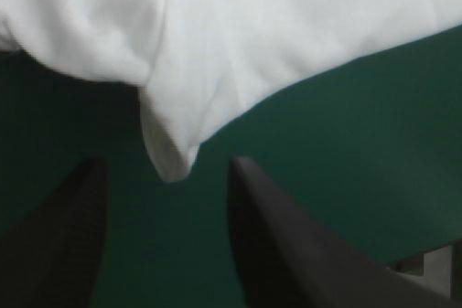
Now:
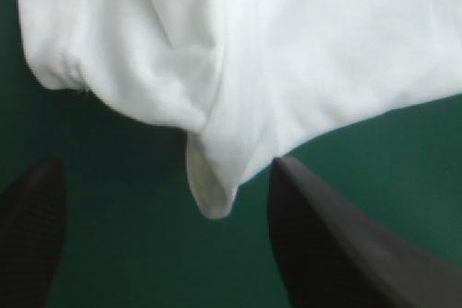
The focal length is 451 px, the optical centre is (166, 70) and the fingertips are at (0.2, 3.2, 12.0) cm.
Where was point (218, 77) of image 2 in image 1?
[161, 21]
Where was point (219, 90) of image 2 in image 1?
[162, 34]
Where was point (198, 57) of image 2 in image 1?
out of view
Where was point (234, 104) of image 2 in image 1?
[181, 51]
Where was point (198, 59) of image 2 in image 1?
[137, 3]
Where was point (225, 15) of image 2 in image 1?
out of view
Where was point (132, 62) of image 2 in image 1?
[65, 13]
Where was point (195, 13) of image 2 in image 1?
out of view
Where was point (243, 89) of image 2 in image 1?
[191, 33]
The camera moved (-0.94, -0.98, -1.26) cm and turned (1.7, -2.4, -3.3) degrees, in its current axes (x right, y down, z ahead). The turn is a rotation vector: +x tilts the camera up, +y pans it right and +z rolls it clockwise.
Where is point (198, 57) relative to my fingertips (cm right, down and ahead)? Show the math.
Match in image 1: out of view, so can't triangulate
Depth by eye ≈ 14.0 cm
Right of the camera = (x - centre x) * depth / focal length = (198 - 166) * 14.0 / 451 = 1.0 cm
Down from the camera = (y - centre y) * depth / focal length = (57 - 70) * 14.0 / 451 = -0.4 cm
Offset = (right, down, depth) - fingertips = (1.0, -0.4, 14.0) - (0.2, 3.2, 12.0) = (0.8, -3.6, 2.0) cm
Between the fingers? no
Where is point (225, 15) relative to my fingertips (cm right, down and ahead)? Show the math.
Match in image 1: out of view, so can't triangulate
Depth by eye ≈ 14.2 cm
Right of the camera = (x - centre x) * depth / focal length = (225 - 166) * 14.2 / 451 = 1.9 cm
Down from the camera = (y - centre y) * depth / focal length = (15 - 70) * 14.2 / 451 = -1.7 cm
Offset = (right, down, depth) - fingertips = (1.9, -1.7, 14.2) - (0.2, 3.2, 12.0) = (1.7, -4.9, 2.2) cm
Between the fingers? no
